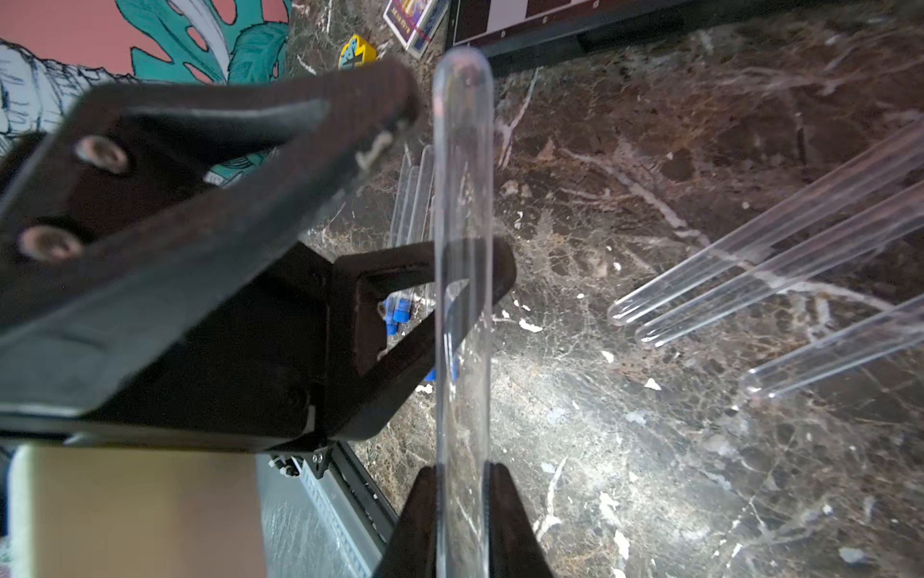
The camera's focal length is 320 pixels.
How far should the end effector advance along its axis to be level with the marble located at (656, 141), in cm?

Around 15.1 cm to go.

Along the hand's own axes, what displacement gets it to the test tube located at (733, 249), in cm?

Move 14.4 cm to the right, 3.3 cm up and 10.1 cm forward.

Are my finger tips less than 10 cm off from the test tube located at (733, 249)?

no

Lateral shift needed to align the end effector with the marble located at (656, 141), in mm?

I'd say 118 mm to the right.

